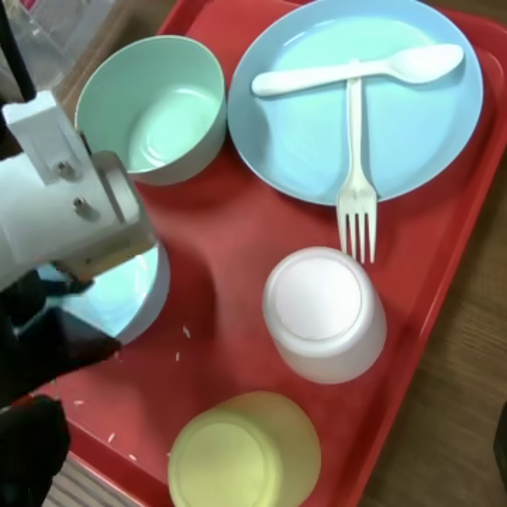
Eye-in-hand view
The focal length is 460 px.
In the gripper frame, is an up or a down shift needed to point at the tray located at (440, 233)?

down

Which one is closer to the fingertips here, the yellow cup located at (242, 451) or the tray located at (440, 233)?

the yellow cup

